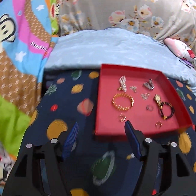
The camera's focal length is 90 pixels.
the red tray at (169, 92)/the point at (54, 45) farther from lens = The point at (54, 45).
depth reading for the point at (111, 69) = 31.2 centimetres.
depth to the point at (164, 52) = 60.5 centimetres.
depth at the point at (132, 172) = 12.7 centimetres.
